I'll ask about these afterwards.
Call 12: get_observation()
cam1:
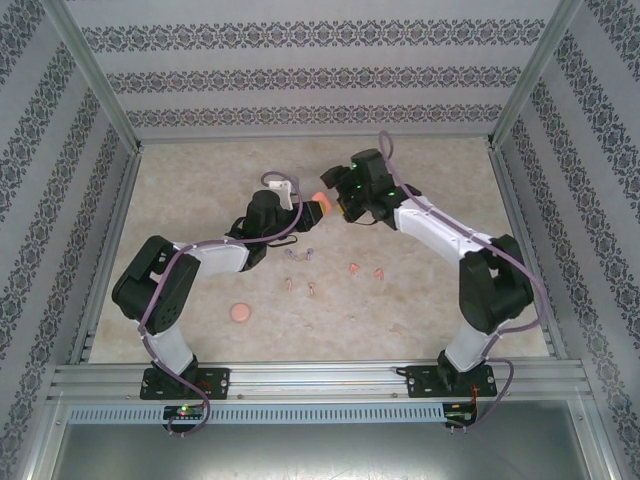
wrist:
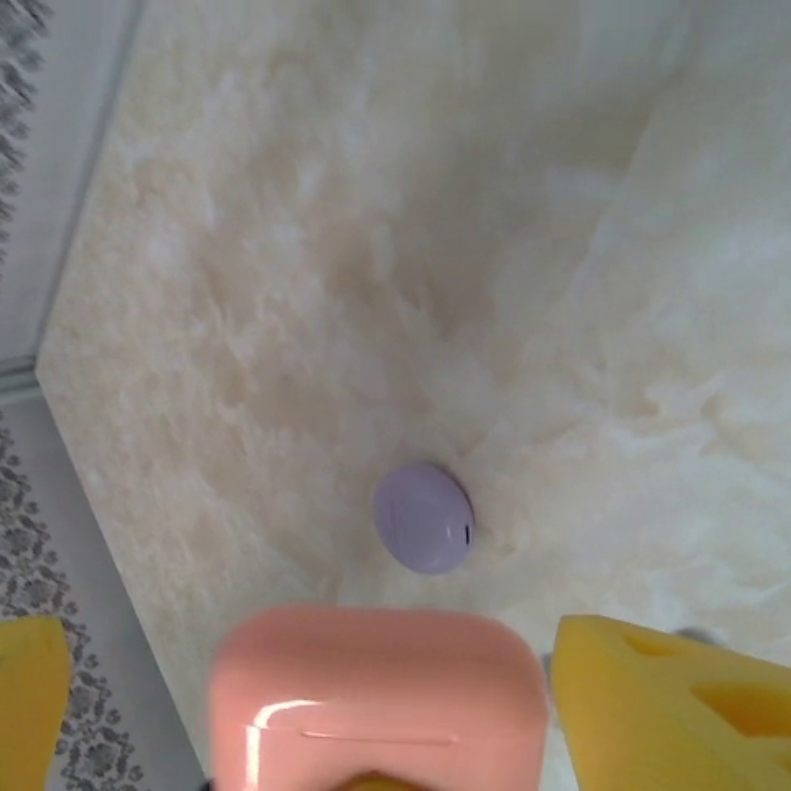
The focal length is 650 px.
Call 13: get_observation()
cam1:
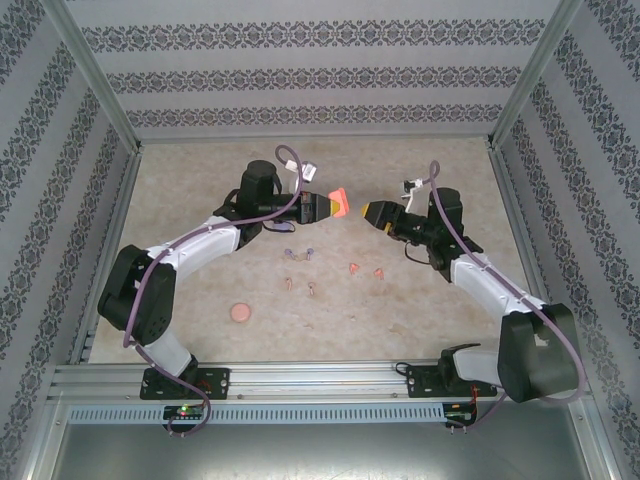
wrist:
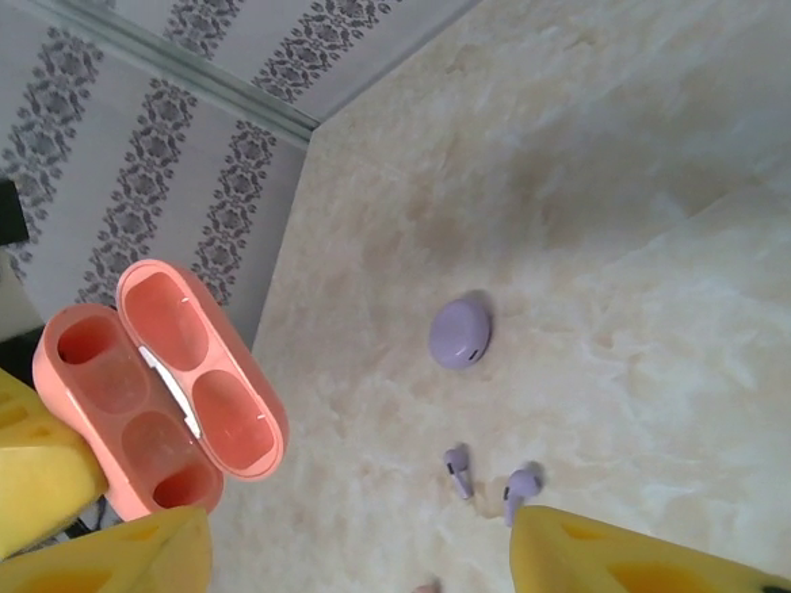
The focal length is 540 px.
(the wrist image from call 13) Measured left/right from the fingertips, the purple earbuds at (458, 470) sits 6.4 centimetres to the right.
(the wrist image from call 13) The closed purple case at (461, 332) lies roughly 27.3 centimetres from the fingertips.
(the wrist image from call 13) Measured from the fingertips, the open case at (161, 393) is 6.4 centimetres away.
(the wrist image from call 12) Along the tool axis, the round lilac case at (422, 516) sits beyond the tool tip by 15.6 centimetres.
